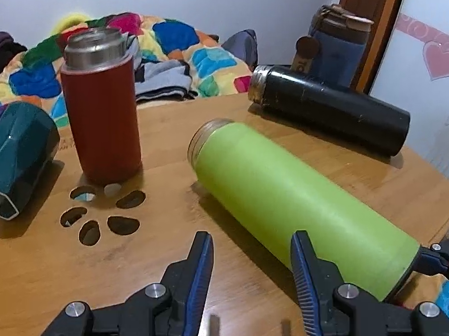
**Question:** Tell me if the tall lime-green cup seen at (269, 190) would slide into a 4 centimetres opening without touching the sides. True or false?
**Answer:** False.

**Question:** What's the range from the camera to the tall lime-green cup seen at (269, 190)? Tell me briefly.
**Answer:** The camera is separated from the tall lime-green cup seen at (269, 190) by 17.5 centimetres.

